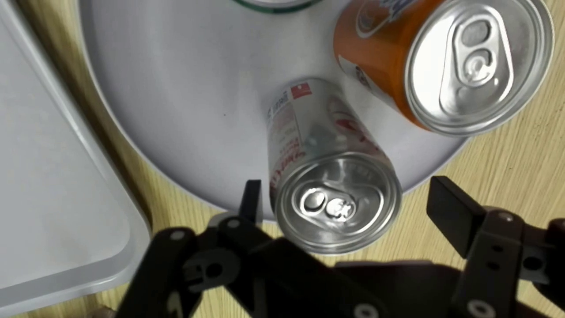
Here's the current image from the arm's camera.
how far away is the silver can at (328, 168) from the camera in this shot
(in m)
I'd estimate 0.128 meters.
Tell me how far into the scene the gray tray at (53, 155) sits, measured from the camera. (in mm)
Roughly 228 millimeters from the viewpoint.
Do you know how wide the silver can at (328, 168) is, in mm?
Around 53 millimeters, I'd say.
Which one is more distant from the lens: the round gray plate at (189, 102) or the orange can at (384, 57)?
The round gray plate, it's more distant.
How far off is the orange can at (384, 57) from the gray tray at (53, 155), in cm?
They're about 23.0 centimeters apart.
